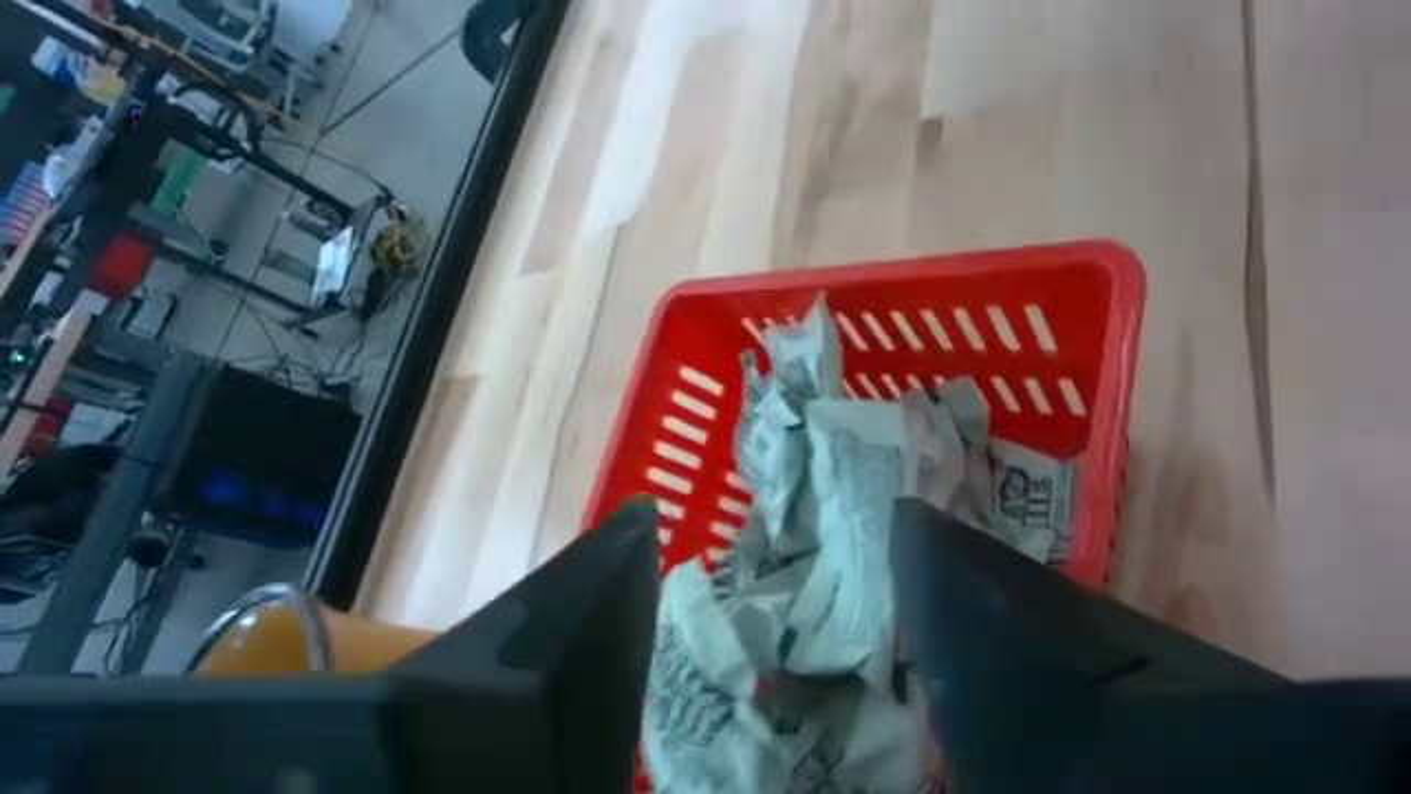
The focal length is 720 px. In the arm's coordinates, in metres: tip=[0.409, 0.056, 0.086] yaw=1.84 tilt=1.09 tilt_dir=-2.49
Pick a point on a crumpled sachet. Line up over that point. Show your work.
Crumpled sachet: at (821, 519)
Spot straight below the gripper: (851, 575)
Gap right in the image: about -0.005 m
Gap up in the image: about 0.013 m
Image right, in the arm's axes = (cos(yaw), sin(yaw)) = (cos(1.84), sin(1.84)) = (-0.266, 0.964)
Image up, in the arm's axes = (-sin(yaw), cos(yaw)) = (-0.964, -0.266)
Move = gap right * image right + gap up * image up = -0.005 * (-0.266, 0.964) + 0.013 * (-0.964, -0.266) = (-0.011, -0.008) m
New position = tip + move = (0.409, 0.056) + (-0.011, -0.008) = (0.398, 0.048) m
Distance to move = sqrt((-0.011)^2 + (-0.008)^2) = 0.014 m
Lined up before moving (within 0.02 m)? 0.014 < 0.02, so yes
